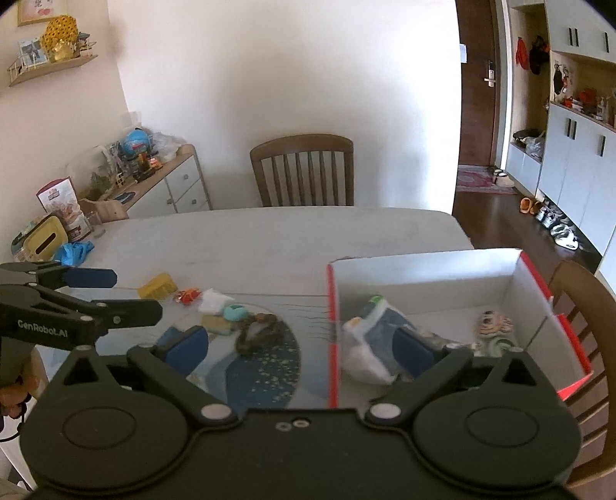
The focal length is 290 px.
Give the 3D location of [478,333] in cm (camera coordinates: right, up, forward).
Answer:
(23.6, -9.5, 32.9)

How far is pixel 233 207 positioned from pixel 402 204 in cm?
83.0

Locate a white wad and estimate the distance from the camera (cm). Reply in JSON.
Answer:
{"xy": [213, 301], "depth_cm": 42.4}

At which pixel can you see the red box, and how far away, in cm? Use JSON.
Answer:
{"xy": [333, 327], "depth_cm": 26.7}

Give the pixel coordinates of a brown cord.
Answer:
(259, 332)

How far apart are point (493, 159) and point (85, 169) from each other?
322.4 cm

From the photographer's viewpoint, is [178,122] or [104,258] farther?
[178,122]

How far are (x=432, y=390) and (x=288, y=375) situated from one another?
0.969 feet

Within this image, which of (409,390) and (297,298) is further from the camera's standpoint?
(297,298)

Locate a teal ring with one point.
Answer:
(235, 312)

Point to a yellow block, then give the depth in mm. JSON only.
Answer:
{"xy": [157, 287], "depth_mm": 455}

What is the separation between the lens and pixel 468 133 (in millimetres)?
2235

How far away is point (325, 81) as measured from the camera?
0.974 metres

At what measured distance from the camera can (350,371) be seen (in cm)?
28.1

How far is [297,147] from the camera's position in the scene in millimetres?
1103

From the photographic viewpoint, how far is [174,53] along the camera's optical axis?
90.4 cm

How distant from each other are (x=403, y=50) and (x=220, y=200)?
1097 millimetres

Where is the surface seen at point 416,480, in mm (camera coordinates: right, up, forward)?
(19, -38, 36)

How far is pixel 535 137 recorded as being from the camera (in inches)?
68.92

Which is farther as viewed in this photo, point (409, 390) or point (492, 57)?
point (492, 57)

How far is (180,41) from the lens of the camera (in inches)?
34.20

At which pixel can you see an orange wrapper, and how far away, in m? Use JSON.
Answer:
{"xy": [188, 295], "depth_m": 0.452}

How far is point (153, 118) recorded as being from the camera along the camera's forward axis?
1.115 m
